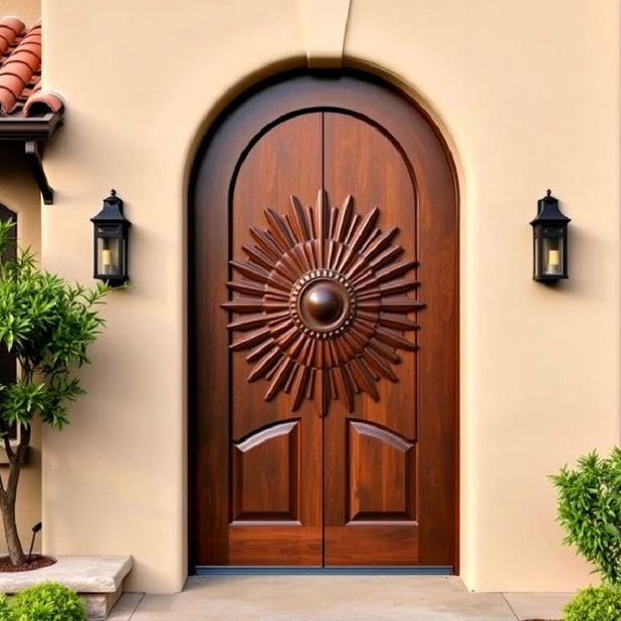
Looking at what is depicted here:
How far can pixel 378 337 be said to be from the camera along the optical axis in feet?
18.8

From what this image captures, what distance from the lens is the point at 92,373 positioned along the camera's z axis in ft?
17.9

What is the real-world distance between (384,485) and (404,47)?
112 inches

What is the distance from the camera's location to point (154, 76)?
5502mm

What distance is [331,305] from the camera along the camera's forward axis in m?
5.65

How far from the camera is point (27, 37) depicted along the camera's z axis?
20.8 ft

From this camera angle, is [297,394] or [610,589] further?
[297,394]

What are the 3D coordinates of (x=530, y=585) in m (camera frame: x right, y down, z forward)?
(1.38, 1.73, 5.44)

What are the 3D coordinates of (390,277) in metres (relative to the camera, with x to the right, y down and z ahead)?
(0.53, -0.22, 5.74)

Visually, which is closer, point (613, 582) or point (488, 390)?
point (613, 582)

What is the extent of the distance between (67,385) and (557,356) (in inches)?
120

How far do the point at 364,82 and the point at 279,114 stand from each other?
0.60 m

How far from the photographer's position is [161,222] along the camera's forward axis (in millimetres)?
5469

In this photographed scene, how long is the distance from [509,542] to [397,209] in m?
2.26

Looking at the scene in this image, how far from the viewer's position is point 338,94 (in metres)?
5.75

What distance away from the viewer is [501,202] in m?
5.47

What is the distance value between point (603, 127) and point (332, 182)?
5.81 ft

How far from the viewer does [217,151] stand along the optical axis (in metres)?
5.75

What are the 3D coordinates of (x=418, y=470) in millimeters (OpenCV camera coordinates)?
(718, 1065, 5746)

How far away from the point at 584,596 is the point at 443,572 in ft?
3.86

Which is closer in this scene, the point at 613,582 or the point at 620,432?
the point at 613,582
